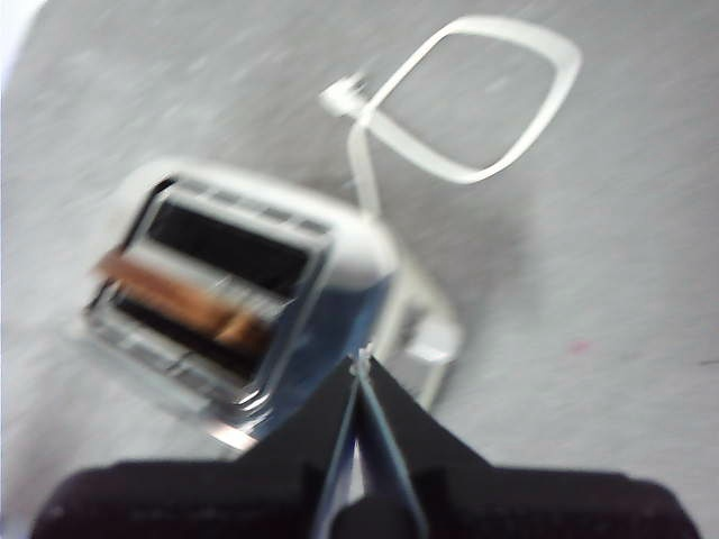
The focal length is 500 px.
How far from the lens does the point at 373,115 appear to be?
0.552 meters

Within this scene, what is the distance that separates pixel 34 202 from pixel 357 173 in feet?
1.605

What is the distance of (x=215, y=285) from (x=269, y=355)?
6.6 centimetres

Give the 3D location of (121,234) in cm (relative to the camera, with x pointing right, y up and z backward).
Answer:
(-18.1, 2.5, -37.4)

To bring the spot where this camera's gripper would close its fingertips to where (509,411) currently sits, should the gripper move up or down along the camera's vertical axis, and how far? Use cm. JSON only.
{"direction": "down", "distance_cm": 9.0}

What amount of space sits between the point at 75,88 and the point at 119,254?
0.546 metres

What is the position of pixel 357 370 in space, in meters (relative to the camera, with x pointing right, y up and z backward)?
(-0.003, -0.024, -0.118)

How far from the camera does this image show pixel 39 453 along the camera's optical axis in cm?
56.5

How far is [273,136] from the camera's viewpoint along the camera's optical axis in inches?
23.46

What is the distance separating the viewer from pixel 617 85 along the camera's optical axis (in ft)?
1.530

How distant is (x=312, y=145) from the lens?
0.570 metres

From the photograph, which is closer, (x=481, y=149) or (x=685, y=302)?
(x=685, y=302)

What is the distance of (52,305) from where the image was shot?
0.633 meters

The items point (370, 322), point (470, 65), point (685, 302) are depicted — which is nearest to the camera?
point (370, 322)

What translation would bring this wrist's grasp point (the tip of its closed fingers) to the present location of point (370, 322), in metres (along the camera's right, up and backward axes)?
(0.001, -0.005, -0.152)

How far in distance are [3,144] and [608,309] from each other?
2.885ft

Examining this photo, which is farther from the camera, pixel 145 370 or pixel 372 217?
pixel 372 217

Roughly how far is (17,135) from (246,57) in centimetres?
41.1

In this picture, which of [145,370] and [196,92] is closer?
[145,370]

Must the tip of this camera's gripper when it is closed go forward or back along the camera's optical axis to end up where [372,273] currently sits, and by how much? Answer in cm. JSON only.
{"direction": "forward", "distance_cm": 16.0}

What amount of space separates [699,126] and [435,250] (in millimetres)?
245

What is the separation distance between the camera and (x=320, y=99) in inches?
23.13

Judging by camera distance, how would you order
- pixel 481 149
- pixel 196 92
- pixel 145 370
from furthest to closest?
pixel 196 92, pixel 481 149, pixel 145 370

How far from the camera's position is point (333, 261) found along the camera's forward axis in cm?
30.3

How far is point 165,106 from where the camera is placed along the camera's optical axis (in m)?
0.681

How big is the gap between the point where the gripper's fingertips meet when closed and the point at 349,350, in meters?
0.151

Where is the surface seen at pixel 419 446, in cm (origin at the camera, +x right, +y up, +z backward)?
(0.9, -3.0, -8.6)
